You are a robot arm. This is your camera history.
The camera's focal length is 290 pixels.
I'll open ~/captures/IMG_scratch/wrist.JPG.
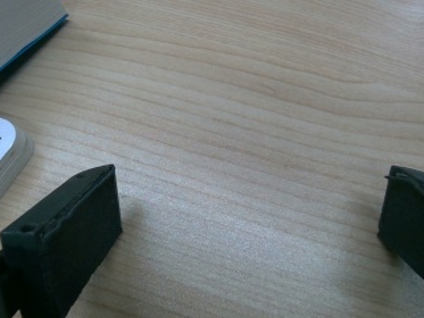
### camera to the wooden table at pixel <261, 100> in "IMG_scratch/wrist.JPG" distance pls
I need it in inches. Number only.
4.8

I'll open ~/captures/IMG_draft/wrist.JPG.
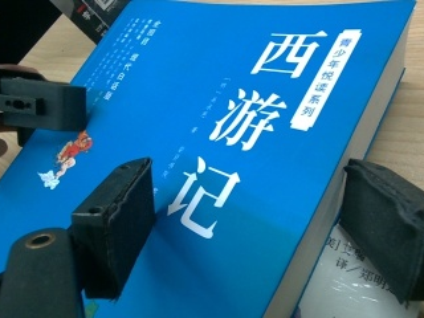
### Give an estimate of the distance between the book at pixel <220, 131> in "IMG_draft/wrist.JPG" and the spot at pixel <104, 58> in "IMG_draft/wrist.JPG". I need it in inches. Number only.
4.5

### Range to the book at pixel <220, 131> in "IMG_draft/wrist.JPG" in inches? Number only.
4.4

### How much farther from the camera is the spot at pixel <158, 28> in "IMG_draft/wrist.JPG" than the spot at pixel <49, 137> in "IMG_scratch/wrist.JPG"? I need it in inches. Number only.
2.1

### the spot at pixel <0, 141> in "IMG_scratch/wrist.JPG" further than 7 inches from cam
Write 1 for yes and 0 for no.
0

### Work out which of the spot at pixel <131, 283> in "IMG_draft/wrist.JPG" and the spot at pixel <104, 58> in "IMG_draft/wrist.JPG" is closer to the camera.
spot at pixel <131, 283> in "IMG_draft/wrist.JPG"

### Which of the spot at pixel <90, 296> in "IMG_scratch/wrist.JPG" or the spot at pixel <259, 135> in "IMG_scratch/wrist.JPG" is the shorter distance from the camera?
spot at pixel <90, 296> in "IMG_scratch/wrist.JPG"

